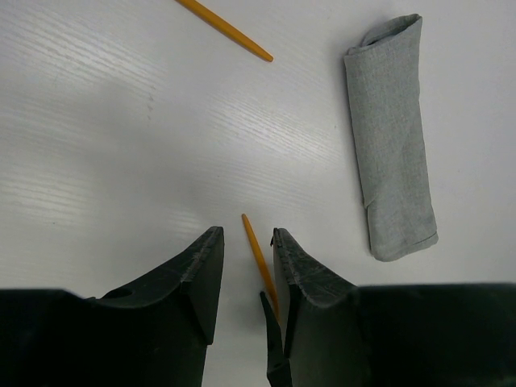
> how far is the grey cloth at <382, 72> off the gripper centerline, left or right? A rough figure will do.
0.12 m right
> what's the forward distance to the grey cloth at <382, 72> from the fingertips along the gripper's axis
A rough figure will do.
~0.19 m
